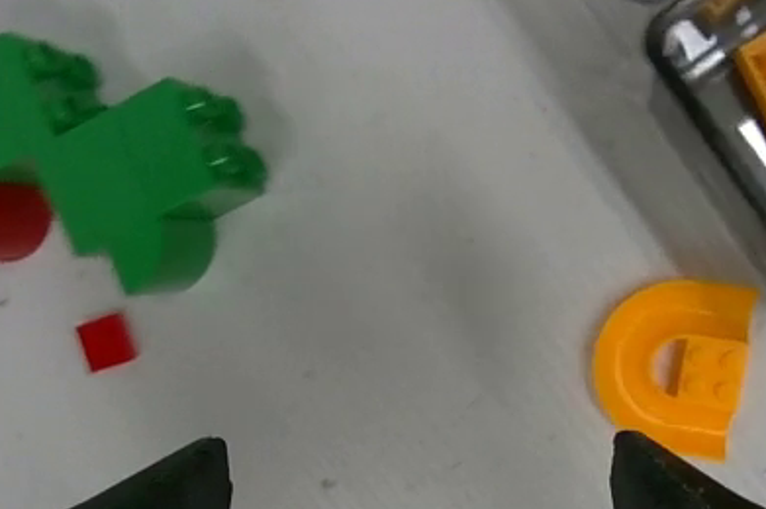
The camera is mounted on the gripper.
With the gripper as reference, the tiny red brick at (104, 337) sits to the left.
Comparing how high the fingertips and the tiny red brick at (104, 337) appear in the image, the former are lower.
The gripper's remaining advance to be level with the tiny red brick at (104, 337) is 0.083 meters.
